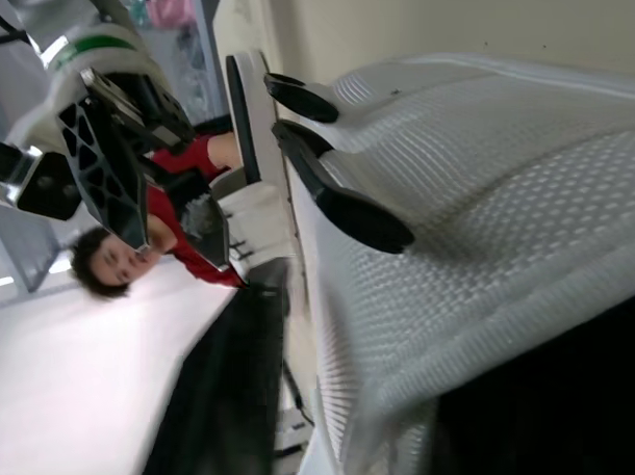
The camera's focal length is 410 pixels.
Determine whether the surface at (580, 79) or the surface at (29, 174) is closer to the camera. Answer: The surface at (580, 79).
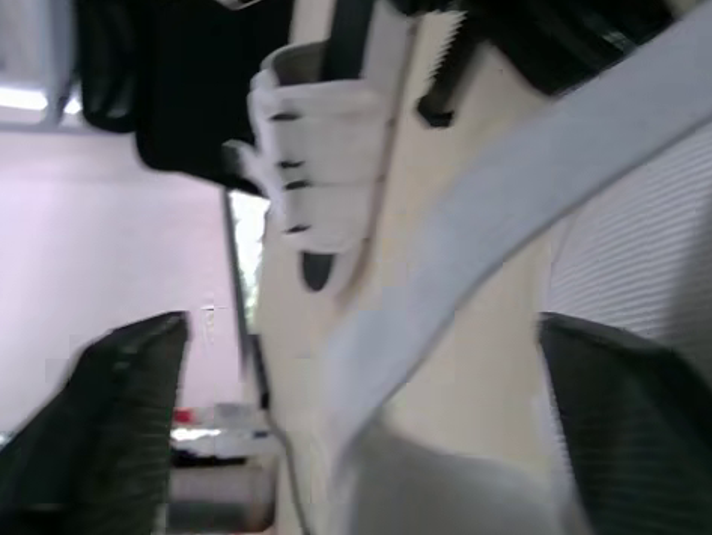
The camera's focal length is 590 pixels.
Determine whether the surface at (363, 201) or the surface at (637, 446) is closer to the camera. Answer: The surface at (637, 446).
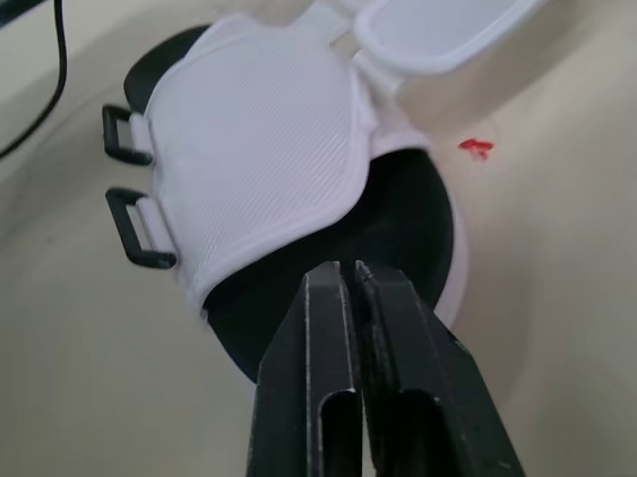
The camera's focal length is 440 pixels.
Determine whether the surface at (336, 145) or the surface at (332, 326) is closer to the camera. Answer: The surface at (332, 326).
